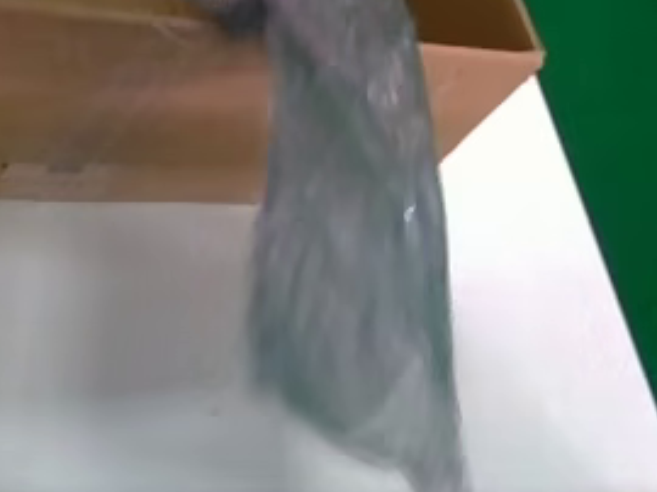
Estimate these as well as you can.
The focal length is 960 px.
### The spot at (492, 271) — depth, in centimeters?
Approximately 64.5 centimeters.

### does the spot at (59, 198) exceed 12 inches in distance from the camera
Yes.

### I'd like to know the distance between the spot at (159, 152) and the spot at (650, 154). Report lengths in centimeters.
Approximately 70.2 centimeters.

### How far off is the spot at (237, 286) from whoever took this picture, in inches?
Approximately 21.5 inches.

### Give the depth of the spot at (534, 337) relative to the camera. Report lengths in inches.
Approximately 25.1 inches.

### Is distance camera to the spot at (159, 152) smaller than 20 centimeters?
No.

